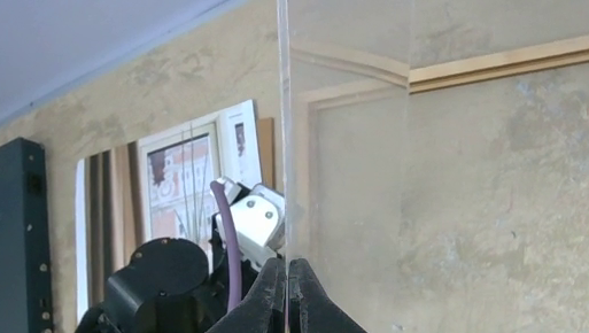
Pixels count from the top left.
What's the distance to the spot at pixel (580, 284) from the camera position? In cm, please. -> 44.1 centimetres.
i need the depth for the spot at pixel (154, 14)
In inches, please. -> 28.1 inches.
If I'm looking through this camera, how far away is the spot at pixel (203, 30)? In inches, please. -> 28.0 inches.
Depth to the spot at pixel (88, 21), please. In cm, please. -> 70.3 centimetres.
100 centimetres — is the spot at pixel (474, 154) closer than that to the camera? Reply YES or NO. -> YES.
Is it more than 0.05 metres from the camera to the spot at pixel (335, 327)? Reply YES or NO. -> YES.
